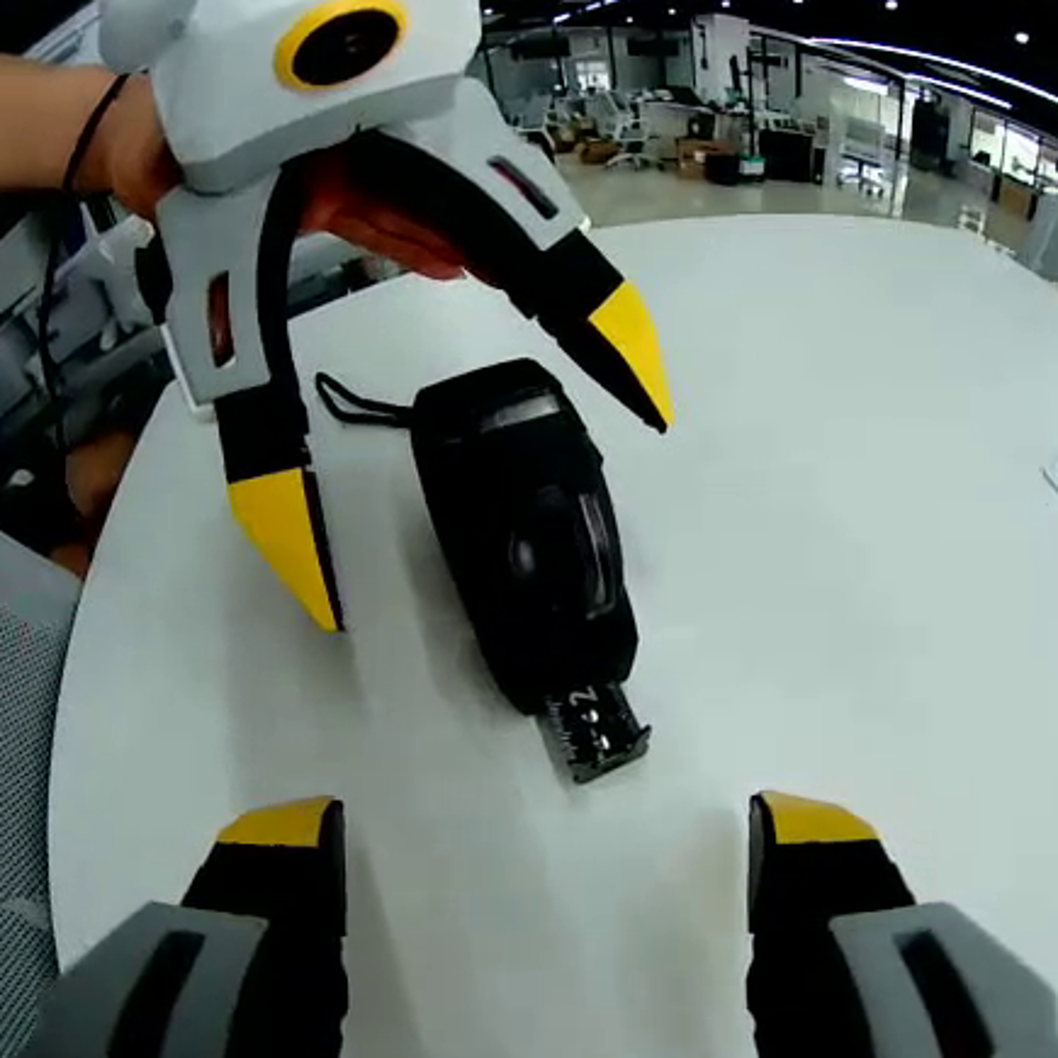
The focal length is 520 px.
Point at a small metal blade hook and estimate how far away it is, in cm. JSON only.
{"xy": [592, 733], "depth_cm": 14.1}
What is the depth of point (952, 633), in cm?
15.4
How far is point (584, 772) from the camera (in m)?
0.140
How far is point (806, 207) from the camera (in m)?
2.838
